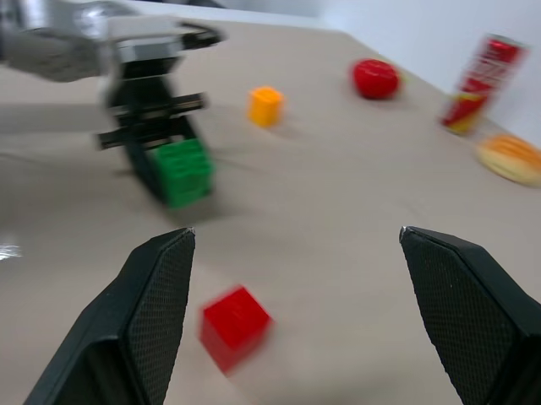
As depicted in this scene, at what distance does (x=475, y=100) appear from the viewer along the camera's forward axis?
518 millimetres

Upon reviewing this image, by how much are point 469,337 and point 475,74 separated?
1.846 ft

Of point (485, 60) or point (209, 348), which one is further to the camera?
point (485, 60)

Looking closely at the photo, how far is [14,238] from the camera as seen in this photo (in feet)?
0.772

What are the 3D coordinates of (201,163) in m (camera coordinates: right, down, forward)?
(-0.047, -0.028, 0.239)

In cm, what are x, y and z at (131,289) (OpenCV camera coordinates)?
(-2.6, 1.7, 6.4)

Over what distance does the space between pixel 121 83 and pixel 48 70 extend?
2.97 inches

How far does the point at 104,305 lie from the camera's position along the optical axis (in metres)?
0.061

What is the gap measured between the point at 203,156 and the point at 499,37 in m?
0.503

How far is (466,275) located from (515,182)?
1.605 ft

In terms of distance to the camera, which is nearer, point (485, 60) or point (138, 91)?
point (138, 91)

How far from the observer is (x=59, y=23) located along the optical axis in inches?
9.75

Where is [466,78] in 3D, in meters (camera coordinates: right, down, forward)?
(0.310, -0.195, 0.520)

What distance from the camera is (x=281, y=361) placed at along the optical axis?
0.208m

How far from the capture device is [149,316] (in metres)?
0.066

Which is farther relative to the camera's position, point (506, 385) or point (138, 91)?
point (138, 91)

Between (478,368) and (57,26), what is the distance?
316 mm

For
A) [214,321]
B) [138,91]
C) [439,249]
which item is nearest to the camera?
[439,249]

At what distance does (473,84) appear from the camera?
51.1 cm

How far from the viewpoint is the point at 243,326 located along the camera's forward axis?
0.179 meters

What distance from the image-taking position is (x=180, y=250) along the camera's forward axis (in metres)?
0.086

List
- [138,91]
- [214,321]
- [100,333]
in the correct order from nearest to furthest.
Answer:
[100,333] → [214,321] → [138,91]
